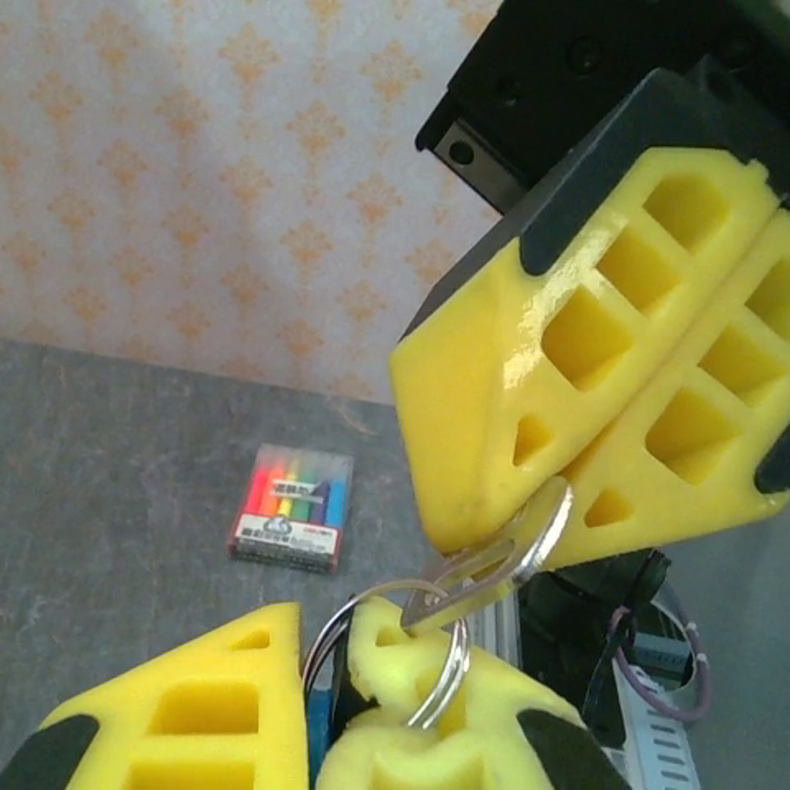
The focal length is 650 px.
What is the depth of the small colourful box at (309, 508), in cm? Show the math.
Actual span ≈ 9.3 cm
Endpoints: (246, 498), (346, 515)
Apparent span = √((346 - 246)² + (515 - 498)²) = 101 px
Distance = focal length × actual span / apparent span = 650 × 9.3 / 101 = 59.9 cm
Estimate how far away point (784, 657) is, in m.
0.52
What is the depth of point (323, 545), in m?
0.56
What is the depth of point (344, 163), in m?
0.67
